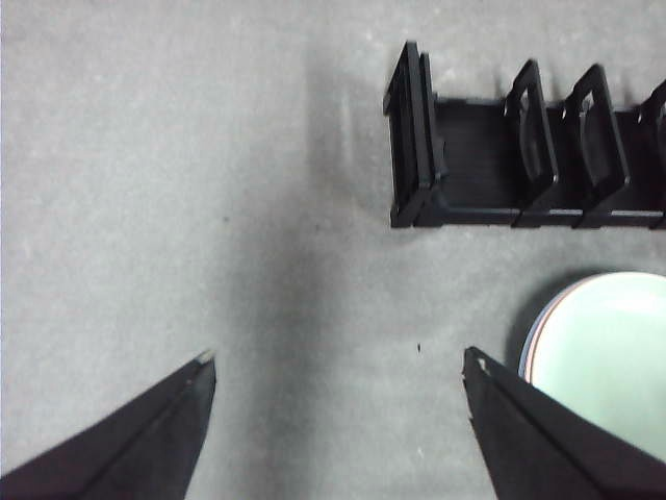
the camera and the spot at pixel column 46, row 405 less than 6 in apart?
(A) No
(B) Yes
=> (A) No
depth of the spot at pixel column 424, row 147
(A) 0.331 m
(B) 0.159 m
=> (A) 0.331 m
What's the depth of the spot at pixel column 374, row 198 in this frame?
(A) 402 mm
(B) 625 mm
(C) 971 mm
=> (A) 402 mm
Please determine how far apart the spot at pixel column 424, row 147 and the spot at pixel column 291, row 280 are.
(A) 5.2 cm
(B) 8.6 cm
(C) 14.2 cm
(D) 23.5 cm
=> (C) 14.2 cm
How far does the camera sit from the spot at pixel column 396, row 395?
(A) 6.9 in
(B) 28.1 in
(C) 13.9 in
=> (C) 13.9 in
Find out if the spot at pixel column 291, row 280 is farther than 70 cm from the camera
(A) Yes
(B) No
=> (B) No
